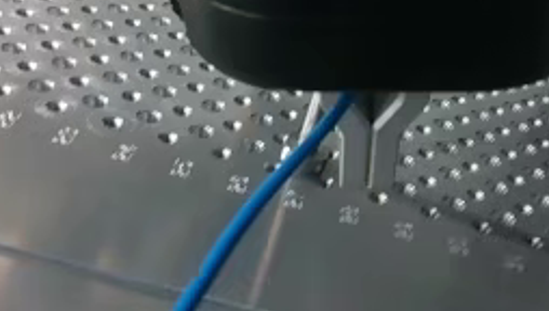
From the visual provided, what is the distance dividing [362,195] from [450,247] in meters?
0.036

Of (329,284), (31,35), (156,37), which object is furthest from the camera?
(156,37)

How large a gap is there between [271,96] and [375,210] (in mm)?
77

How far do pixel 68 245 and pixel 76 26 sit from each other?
0.442ft

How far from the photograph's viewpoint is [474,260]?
0.729ft

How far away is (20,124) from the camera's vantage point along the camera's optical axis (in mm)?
227

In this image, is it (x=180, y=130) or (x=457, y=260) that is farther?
(x=180, y=130)

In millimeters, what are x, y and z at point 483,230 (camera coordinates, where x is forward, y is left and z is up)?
(238, -77, -27)

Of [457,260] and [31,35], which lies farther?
[31,35]

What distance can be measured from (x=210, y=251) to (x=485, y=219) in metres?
0.110

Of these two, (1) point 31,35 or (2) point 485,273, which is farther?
(1) point 31,35

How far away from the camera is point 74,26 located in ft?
0.956

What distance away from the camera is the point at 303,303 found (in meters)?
0.189

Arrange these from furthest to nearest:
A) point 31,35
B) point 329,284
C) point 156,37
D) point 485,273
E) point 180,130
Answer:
1. point 156,37
2. point 31,35
3. point 180,130
4. point 485,273
5. point 329,284

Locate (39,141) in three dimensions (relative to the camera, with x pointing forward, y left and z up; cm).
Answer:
(22.1, 7.6, 0.5)

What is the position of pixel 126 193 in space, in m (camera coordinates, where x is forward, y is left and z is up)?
(0.210, 0.046, -0.012)

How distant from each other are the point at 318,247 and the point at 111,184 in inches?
2.70

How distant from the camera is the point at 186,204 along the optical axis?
21.3 cm

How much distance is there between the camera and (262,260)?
200mm

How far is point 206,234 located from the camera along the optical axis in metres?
0.203

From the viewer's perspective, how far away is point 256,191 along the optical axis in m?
0.221

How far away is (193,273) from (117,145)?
0.062 meters

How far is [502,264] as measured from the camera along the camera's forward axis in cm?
22.4
